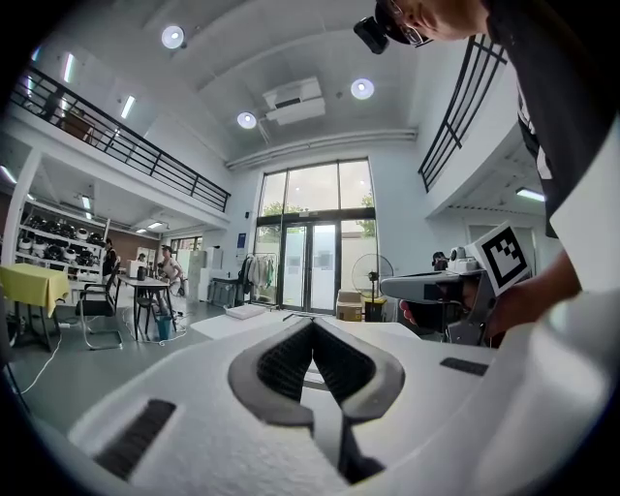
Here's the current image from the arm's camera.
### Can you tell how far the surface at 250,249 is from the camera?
4.296m

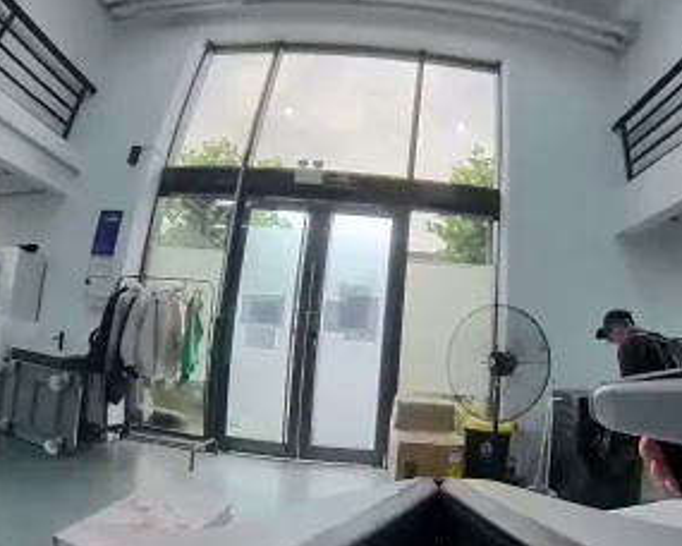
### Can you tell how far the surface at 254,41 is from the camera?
4.275m

